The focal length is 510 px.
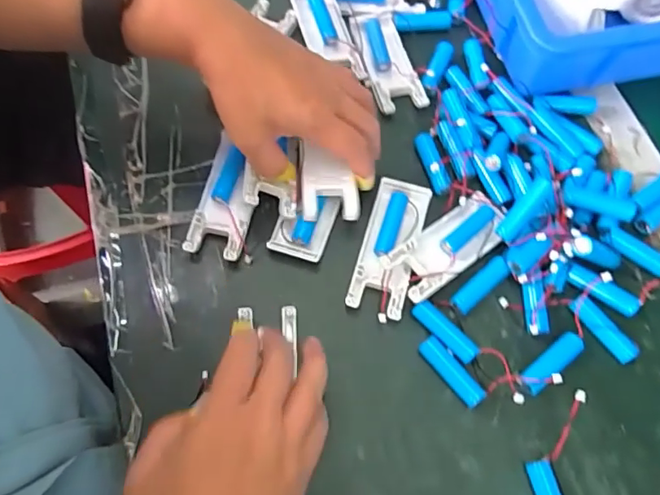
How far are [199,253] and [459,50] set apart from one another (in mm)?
278

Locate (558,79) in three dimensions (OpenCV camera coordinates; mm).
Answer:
(186, -137, 418)

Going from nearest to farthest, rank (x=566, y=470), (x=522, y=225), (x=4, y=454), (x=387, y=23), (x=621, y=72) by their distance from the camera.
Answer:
(x=4, y=454), (x=566, y=470), (x=522, y=225), (x=621, y=72), (x=387, y=23)

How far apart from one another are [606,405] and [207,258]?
29.5 cm

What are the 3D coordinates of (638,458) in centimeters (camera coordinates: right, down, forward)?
(20.0, 13.7, 33.3)

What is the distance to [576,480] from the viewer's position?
32.4 cm

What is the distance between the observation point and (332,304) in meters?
0.364

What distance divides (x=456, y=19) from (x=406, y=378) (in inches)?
12.51

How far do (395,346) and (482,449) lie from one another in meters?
0.085

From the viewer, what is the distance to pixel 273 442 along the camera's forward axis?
27.3 centimetres

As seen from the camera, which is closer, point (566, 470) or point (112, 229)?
point (566, 470)

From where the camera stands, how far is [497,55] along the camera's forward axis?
0.444 meters

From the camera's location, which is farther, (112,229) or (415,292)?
(112,229)

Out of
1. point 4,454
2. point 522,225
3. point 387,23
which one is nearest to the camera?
point 4,454

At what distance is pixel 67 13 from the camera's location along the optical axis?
301mm

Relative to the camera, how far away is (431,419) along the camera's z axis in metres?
0.338

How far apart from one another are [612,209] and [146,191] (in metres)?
0.347

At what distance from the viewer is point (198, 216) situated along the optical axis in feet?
1.222

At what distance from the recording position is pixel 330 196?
0.378 metres

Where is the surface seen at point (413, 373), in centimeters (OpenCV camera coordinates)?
(5.7, 8.5, 34.7)

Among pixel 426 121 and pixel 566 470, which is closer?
pixel 566 470

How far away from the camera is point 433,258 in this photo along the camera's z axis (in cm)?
36.7

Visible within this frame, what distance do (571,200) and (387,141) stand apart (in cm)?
14.9
